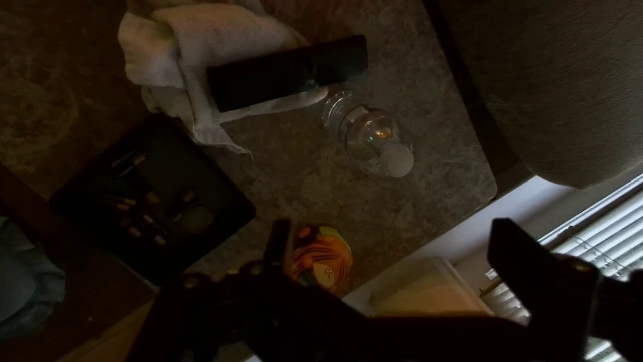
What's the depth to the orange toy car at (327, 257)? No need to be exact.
21 inches
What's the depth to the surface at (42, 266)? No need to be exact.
24 inches
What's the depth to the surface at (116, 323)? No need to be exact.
48 inches
